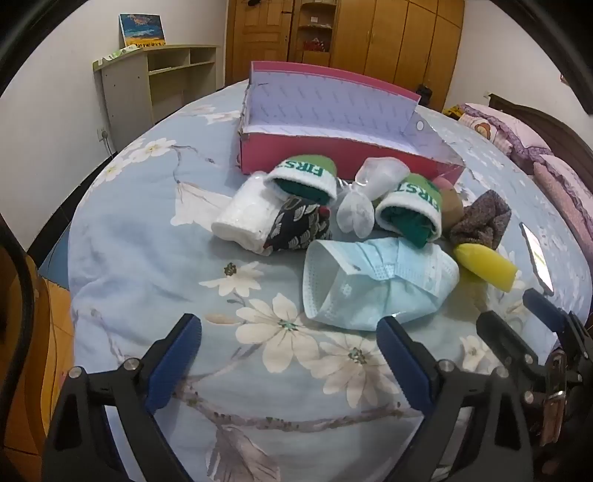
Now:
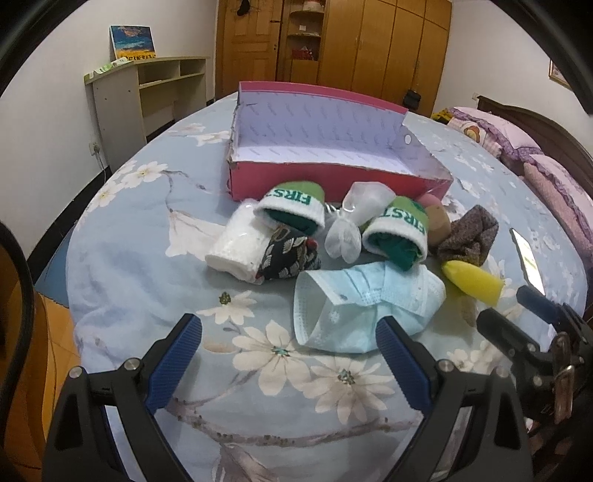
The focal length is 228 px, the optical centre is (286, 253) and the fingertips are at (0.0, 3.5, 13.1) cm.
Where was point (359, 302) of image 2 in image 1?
[373, 275]
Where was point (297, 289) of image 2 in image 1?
[307, 261]
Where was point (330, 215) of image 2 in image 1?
[342, 189]
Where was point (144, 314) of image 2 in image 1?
[145, 284]
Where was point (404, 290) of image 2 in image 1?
[418, 268]
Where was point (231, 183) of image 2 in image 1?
[241, 156]
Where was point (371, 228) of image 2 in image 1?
[384, 202]
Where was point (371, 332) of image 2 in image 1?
[383, 309]
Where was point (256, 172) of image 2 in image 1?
[267, 145]
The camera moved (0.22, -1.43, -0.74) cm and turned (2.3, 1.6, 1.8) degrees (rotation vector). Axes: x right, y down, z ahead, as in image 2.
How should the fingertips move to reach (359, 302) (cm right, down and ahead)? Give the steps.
In image 1: (373, 275)
Lens distortion: small
Without the rotation = (373, 275) rotated by (-2.3, -1.6, -1.8) degrees = (367, 281)
Parallax in y = 281 - 302 = -21 px
Pixels from centre = 281 - 253 = 28 px
Depth = (focal length × move down - pixels from centre × move ahead) / parallax = (228 × (-1.43) - 28 × (-0.74)) / (-21) = (-326.04 - (-20.72)) / (-21) = -305.32 / (-21) = 14.5 cm
Right of the camera ≈ 4.9 cm
Down from the camera ≈ 3.3 cm
From the fingertips = (right, down, depth) - fingertips = (4.9, 3.3, 14.5) - (0.0, 3.5, 13.1) = (4.9, -0.2, 1.4) cm
If I closed now, would that point be between the fingertips? maybe
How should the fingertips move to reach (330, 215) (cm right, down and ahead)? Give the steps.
In image 1: (342, 189)
Lens distortion: too large to triangulate
Depth ≈ 18.9 cm
Right of the camera = (x - centre x) × depth / focal length = (330 - 286) × 18.9 / 228 = 3.6 cm
Down from the camera = (y - centre y) × depth / focal length = (215 - 253) × 18.9 / 228 = -3.1 cm
From the fingertips = (right, down, depth) - fingertips = (3.6, -3.1, 18.9) - (0.0, 3.5, 13.1) = (3.6, -6.6, 5.8) cm
If I closed now, would that point be between the fingertips? no
